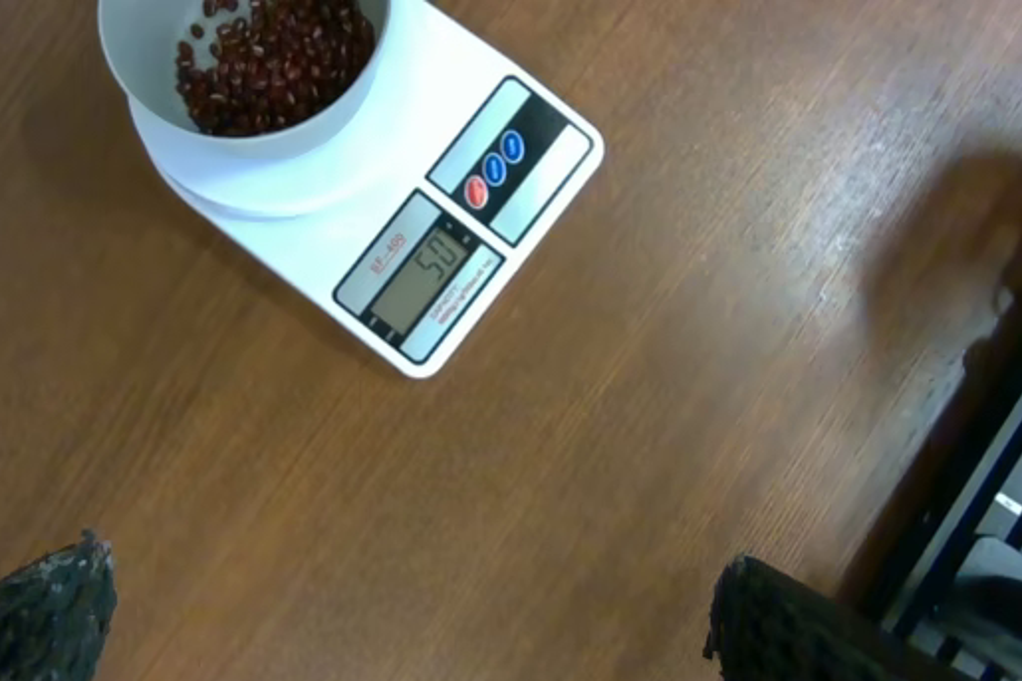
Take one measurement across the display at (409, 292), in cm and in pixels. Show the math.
True span ≈ 5.3 cm
Opposite edges: (385, 323), (453, 238)
Apparent span = sqrt((453 - 385)^2 + (323 - 238)^2) = 109 px
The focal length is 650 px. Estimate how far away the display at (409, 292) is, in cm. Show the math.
Distance = focal length * true span / apparent span = 650 * 5.3 / 109 = 31.6 cm
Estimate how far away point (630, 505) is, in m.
0.31
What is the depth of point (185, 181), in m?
0.30
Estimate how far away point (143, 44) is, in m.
0.28
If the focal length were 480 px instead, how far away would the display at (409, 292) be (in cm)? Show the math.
Distance = focal length * true span / apparent span = 480 * 5.3 / 109 = 23.3 cm
